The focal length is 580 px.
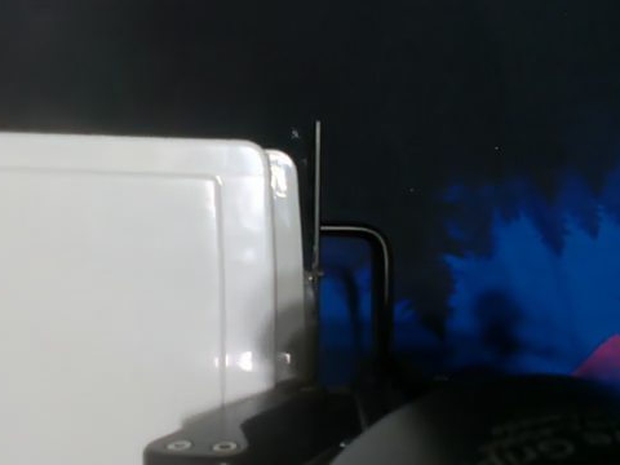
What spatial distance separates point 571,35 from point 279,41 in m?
0.183

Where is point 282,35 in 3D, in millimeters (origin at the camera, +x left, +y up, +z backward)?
(18, 125, -370)

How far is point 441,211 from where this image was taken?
0.372 meters

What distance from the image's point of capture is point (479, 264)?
37.2 centimetres

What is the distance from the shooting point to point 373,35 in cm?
37.2

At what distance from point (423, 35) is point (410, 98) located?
40mm

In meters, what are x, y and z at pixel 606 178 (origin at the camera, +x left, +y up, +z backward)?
(-0.185, 0.033, -0.375)

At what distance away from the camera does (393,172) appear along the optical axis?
0.371 metres

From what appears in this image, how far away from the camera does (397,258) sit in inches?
14.59

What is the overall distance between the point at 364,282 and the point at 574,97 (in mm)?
175

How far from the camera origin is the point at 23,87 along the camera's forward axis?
1.198 feet

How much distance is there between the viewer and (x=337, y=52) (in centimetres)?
37.1

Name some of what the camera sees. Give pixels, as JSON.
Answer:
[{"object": "white drawer", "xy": [280, 258]}]

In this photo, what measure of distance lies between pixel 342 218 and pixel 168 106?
0.132 meters

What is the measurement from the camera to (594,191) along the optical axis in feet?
1.229
